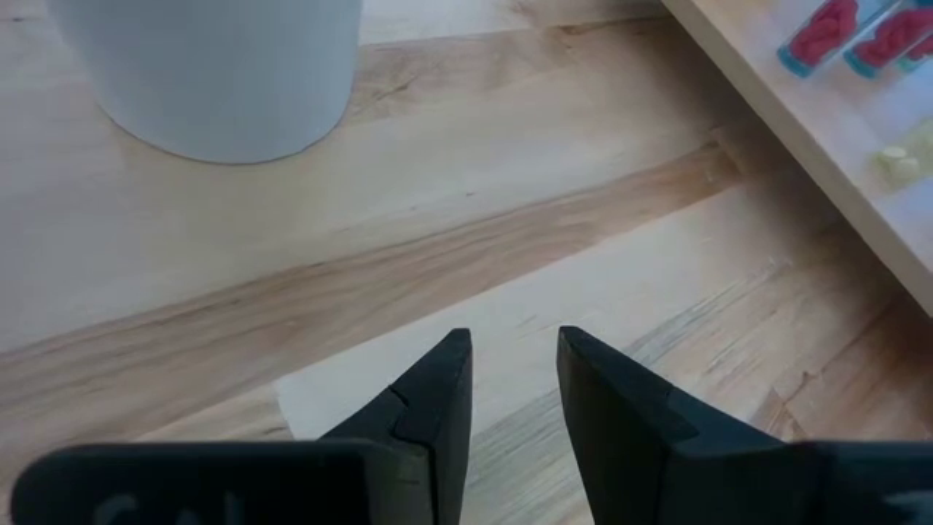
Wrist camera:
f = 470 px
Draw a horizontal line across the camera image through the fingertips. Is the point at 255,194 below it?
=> no
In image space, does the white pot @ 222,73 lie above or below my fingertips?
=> above
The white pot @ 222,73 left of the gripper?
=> yes
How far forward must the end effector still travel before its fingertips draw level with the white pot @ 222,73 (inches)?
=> 1.7 inches
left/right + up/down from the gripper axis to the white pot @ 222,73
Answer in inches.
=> 3.1 inches left / 2.4 inches up
